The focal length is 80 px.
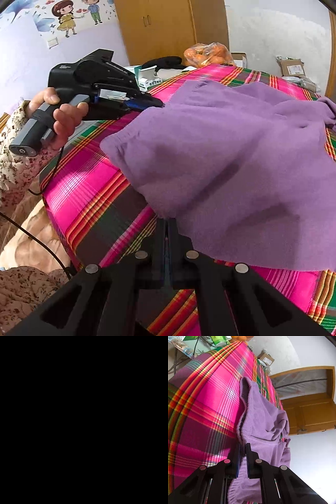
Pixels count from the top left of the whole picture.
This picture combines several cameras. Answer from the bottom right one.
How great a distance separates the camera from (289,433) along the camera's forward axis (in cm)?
128.4

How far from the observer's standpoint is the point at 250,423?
156 mm

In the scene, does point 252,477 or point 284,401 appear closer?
point 252,477

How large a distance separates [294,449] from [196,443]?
1612 millimetres

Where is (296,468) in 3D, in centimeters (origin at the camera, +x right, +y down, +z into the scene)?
(83.4, 84.6, 106.0)

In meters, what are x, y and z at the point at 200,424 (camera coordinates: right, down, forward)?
(-0.069, 0.005, 0.090)

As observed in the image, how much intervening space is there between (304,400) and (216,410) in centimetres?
200.8

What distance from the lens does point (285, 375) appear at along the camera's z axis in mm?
1408

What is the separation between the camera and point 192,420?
0.263 ft

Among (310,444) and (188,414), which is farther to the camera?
(310,444)

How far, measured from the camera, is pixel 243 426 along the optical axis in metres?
0.145

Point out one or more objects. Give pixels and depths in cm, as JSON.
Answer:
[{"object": "plaid cloth", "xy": [199, 413], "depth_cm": 9.1}]

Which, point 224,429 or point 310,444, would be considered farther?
point 310,444

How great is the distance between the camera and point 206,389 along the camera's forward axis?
0.103 meters

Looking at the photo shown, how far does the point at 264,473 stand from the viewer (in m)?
0.060

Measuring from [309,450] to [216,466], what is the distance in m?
1.615

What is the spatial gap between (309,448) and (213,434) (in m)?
1.624

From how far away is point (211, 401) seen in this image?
10.9 centimetres
